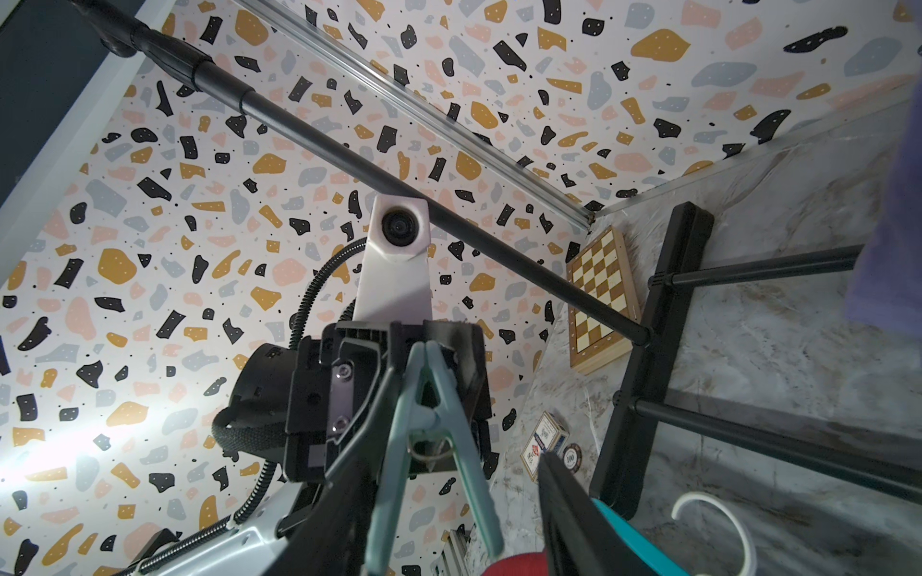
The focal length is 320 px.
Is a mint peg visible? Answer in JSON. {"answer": true}
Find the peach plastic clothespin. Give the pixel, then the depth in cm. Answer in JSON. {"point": null, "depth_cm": null}
